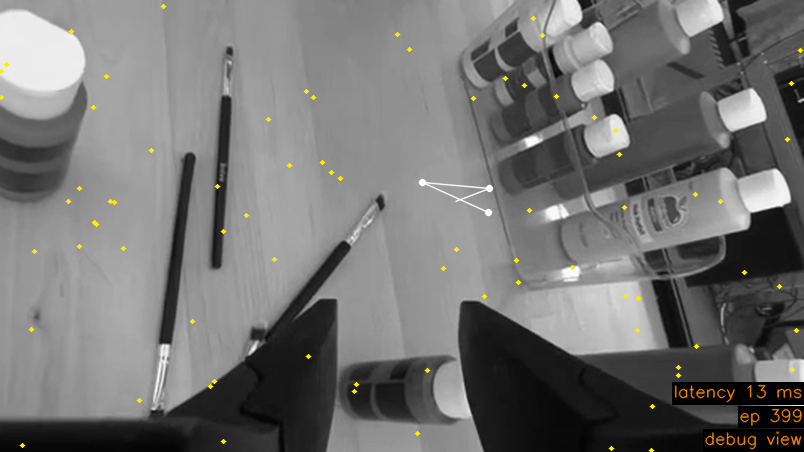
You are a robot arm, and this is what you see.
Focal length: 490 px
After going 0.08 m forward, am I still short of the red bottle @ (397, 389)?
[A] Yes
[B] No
A
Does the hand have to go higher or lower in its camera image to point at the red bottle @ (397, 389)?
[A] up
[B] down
B
